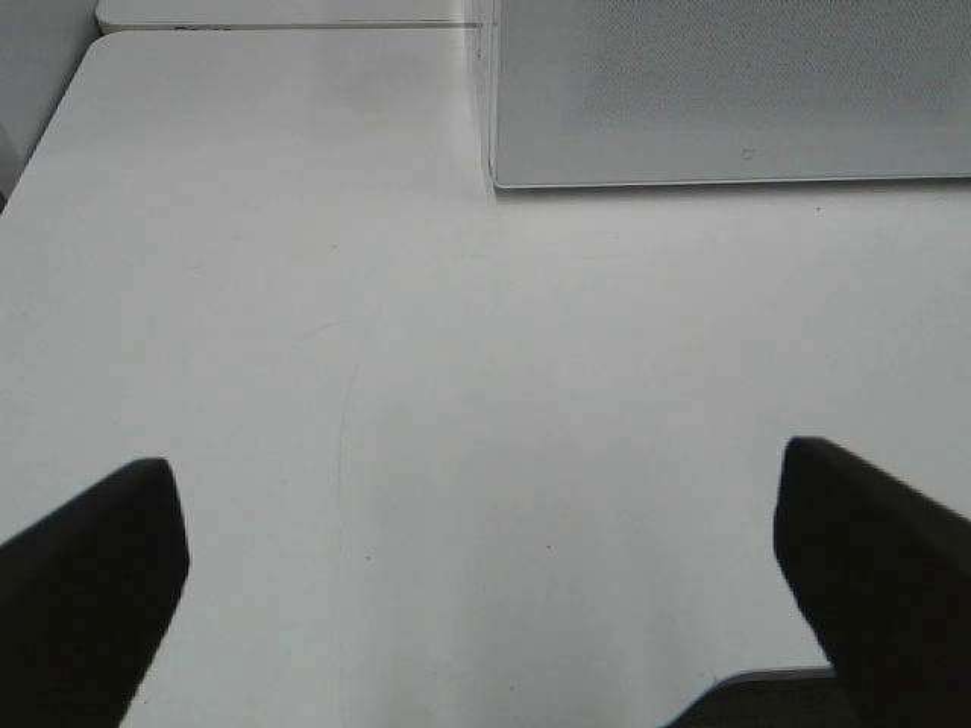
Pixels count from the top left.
- sideways offset of the microwave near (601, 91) from fingertips (meters): right 0.083
- remaining end effector advance to the microwave (meters): 0.406
